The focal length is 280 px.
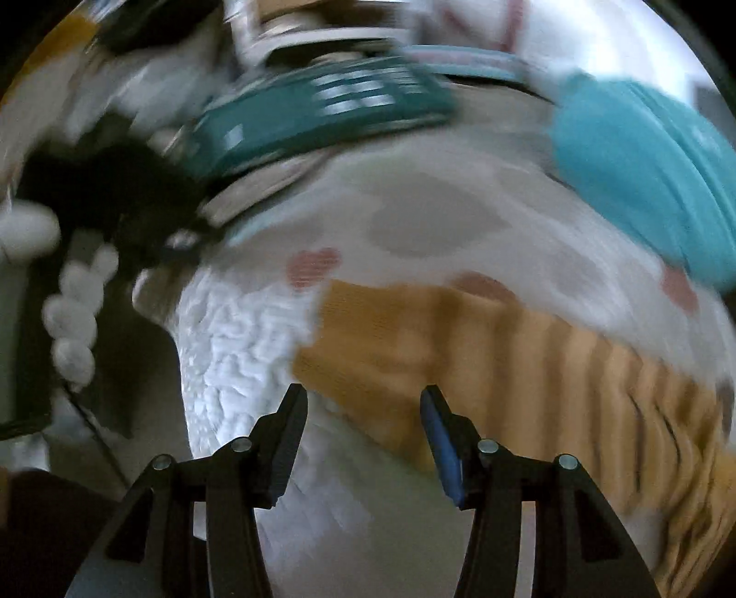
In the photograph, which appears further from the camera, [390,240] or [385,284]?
[390,240]

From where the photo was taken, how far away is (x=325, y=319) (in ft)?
0.631

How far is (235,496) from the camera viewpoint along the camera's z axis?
0.054 meters

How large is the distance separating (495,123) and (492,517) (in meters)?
0.490

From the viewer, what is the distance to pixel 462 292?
20.0cm

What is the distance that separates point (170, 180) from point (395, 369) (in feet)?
0.693

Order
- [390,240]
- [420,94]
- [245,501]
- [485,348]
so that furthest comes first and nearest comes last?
[420,94] > [390,240] > [485,348] > [245,501]

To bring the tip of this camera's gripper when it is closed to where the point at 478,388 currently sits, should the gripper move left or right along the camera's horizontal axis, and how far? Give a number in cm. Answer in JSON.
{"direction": "right", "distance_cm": 7.0}

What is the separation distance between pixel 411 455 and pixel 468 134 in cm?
40.3

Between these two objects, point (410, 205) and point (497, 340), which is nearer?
point (497, 340)

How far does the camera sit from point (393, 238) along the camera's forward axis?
243mm

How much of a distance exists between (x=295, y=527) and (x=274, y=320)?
0.472 ft

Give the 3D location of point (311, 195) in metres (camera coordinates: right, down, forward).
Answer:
(-0.059, -0.136, 0.295)

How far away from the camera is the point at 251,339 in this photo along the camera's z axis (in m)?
0.201

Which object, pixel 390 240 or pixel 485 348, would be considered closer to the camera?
pixel 485 348

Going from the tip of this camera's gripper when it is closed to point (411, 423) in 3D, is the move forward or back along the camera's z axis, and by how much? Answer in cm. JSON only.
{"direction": "forward", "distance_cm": 2.3}

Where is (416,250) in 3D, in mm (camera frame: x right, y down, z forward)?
(44, -57, 233)

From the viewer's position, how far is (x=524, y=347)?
0.175 metres

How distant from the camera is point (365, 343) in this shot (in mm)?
181

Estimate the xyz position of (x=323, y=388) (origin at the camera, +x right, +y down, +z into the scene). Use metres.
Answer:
(-0.025, 0.043, 0.168)

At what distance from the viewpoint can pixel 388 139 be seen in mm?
323

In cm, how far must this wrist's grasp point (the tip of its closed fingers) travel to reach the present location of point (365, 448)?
4.2

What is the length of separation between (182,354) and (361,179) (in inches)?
10.51

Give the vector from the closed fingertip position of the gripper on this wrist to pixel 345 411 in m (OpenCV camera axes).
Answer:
(-0.012, 0.019, 0.030)

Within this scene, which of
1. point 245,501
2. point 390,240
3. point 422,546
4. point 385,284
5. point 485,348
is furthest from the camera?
point 390,240

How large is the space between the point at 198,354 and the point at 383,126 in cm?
32.3

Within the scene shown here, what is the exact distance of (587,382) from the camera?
15.4cm
